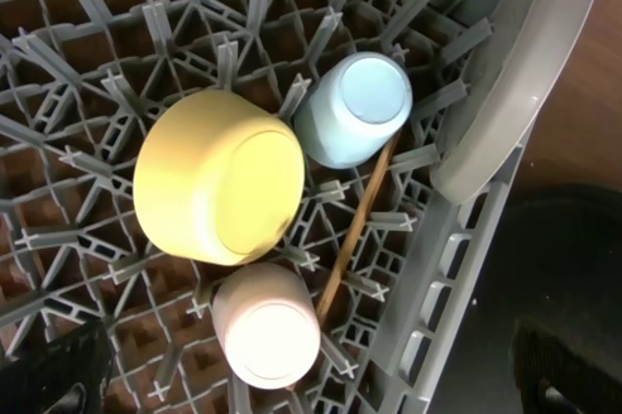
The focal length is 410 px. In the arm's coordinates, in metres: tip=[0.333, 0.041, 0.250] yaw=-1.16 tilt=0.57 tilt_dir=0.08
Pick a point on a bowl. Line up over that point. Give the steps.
Bowl: pixel (219, 176)
Going straight down, the gripper lands at: (253, 265)
Offset right in the picture ≈ -0.025 m
Offset up in the picture ≈ 0.056 m
Picture right, in the arm's axes = (cos(yaw), sin(yaw)) = (cos(-1.16), sin(-1.16)) = (0.399, -0.917)
Picture up, in the arm's axes = (-sin(yaw), cos(yaw)) = (0.917, 0.399)
Move = offset right · picture right + offset up · picture up = -0.025 · (0.399, -0.917) + 0.056 · (0.917, 0.399) = (0.041, 0.045) m
Target = tip + move = (0.333, 0.041) + (0.041, 0.045) = (0.374, 0.086) m
Length of the move = √(0.041² + 0.045²) = 0.061 m
Lined up to begin with (within 0.02 m)? 0.061 ≥ 0.02, so no
